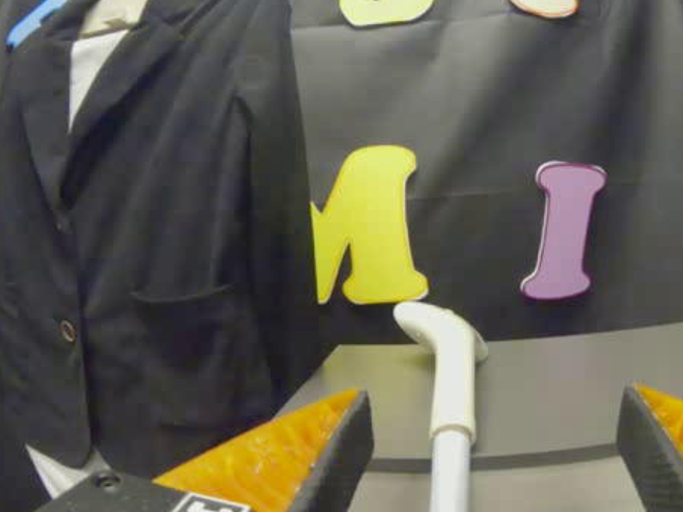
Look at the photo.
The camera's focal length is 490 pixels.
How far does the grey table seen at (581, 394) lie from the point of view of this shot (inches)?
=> The depth is 14.4 inches.
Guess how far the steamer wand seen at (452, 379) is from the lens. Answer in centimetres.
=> 35.5 centimetres.
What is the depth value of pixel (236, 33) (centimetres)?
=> Around 44.2 centimetres.
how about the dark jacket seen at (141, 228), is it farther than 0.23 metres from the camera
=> yes
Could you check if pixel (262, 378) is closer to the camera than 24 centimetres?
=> no
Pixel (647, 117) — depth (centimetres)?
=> Estimated at 77.0 centimetres.
